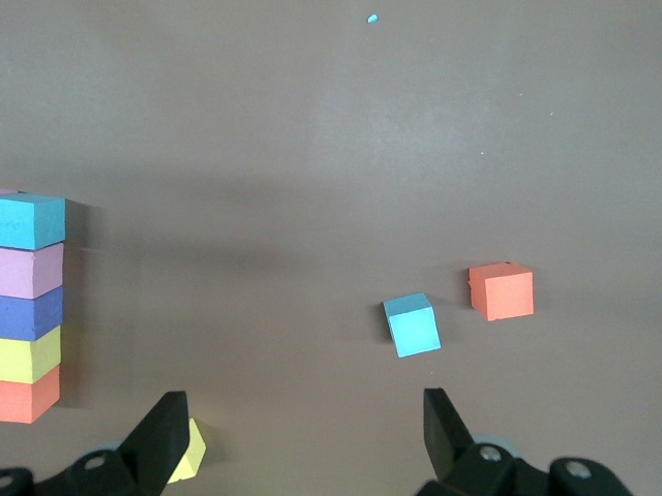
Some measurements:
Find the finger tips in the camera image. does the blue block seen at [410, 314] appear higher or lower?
Higher.
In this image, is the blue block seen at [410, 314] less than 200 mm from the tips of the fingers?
No.
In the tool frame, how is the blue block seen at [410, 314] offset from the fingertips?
Right by 114 mm, down by 66 mm, forward by 352 mm.
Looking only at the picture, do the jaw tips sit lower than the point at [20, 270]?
Yes.
